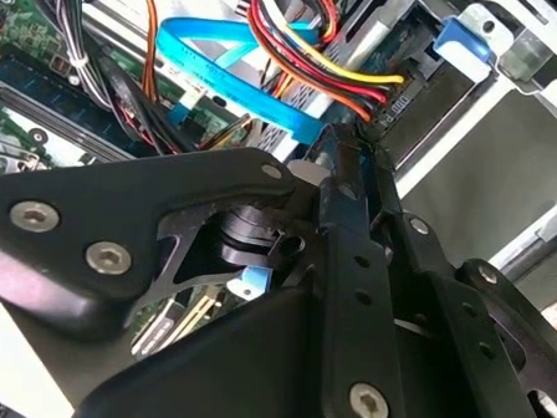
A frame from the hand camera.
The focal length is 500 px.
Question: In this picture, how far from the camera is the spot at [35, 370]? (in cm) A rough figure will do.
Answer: 7 centimeters

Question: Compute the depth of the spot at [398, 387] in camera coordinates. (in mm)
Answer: 68 millimeters

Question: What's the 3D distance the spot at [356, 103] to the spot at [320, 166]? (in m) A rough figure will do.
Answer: 0.03 meters

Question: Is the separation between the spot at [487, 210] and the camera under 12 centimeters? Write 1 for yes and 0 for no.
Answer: 0

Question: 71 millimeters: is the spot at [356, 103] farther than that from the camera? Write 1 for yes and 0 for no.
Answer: 1

